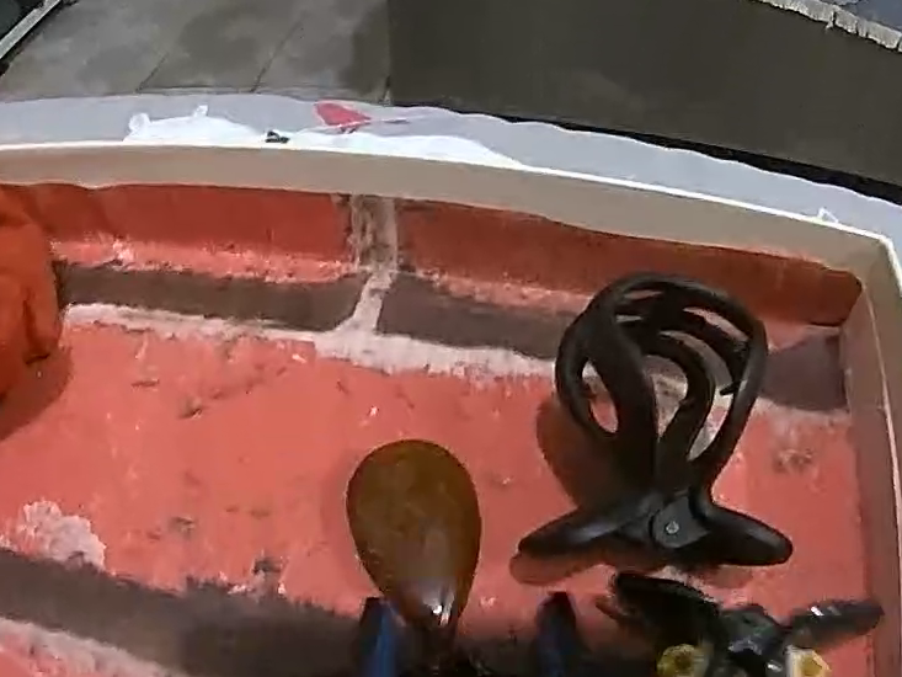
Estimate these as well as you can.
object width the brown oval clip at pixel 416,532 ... 2.4cm
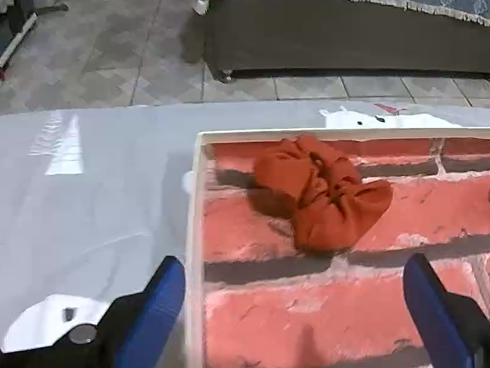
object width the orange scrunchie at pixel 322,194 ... 9.2cm
